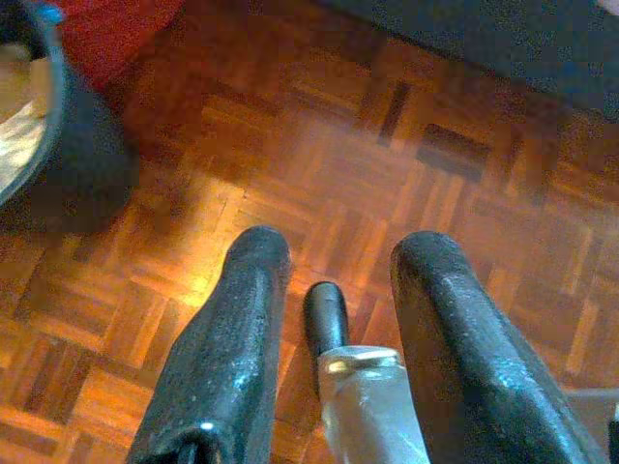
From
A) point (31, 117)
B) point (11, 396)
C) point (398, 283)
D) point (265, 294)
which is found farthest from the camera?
point (11, 396)

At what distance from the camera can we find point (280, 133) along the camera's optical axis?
0.661 m

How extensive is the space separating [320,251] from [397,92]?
1.013 ft

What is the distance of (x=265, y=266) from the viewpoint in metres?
0.080

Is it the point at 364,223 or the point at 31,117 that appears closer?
the point at 31,117

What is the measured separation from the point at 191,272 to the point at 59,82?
340 millimetres

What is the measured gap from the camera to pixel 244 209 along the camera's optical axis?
0.646m

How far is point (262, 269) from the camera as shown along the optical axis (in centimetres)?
7.8

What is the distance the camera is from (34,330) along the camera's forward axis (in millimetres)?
610

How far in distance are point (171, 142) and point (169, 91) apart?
0.088 metres

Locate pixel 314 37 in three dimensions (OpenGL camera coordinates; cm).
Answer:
(0.1, 33.7, -67.8)

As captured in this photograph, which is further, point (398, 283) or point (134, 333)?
point (134, 333)

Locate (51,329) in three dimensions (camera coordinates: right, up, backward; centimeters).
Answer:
(-41.3, -15.4, -61.2)

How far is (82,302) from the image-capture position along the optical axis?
2.033 feet

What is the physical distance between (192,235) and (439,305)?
23.95 inches

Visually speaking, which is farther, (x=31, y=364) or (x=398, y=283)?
(x=31, y=364)

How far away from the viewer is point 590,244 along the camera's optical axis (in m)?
0.681

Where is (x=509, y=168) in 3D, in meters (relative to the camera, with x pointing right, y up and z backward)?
(0.342, 0.110, -0.688)

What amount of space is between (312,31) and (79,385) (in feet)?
2.275

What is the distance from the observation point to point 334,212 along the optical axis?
2.155 ft

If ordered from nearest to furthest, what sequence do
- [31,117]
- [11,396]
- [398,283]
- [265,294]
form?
[265,294] < [398,283] < [31,117] < [11,396]

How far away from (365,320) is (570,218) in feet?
1.324

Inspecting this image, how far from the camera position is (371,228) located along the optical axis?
658 mm
